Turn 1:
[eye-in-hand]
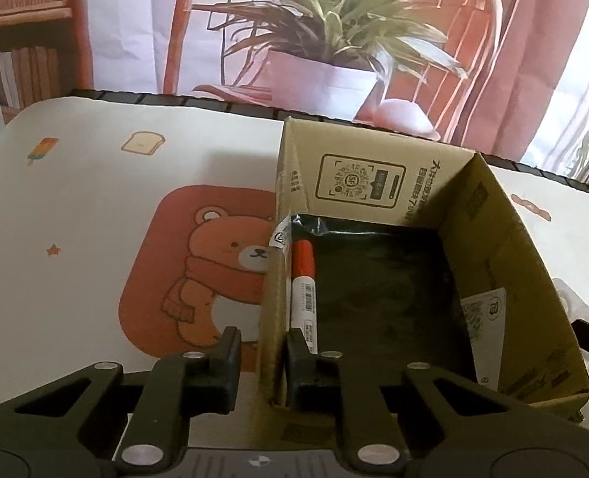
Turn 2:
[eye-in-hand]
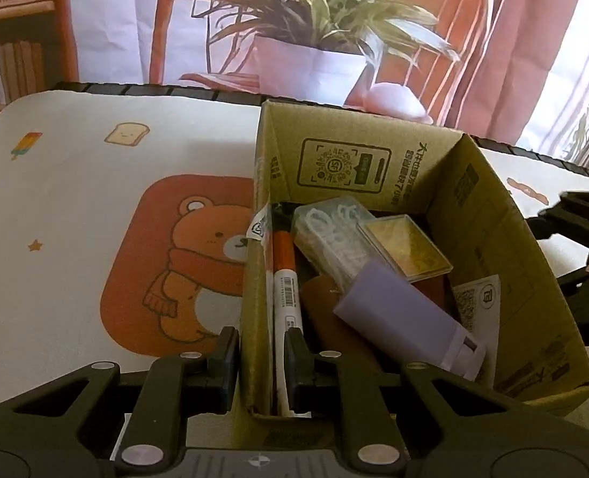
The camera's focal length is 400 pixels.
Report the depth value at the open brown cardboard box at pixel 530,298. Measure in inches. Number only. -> 7.2
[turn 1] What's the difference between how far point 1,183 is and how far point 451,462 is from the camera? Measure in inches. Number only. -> 10.4
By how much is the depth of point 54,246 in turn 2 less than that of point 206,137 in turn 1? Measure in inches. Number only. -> 6.4
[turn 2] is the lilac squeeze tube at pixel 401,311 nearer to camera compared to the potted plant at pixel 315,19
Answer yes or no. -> Yes.
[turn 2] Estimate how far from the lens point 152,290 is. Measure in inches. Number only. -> 10.0
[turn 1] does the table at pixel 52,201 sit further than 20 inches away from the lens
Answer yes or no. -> No.
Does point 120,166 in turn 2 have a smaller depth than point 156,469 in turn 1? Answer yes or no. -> No.
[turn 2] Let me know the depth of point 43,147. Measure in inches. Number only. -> 13.8
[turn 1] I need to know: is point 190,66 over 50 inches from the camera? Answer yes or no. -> No.
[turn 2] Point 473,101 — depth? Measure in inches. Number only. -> 19.1
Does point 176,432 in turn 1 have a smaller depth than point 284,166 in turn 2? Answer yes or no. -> Yes.
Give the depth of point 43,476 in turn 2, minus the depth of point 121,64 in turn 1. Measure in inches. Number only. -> -17.0
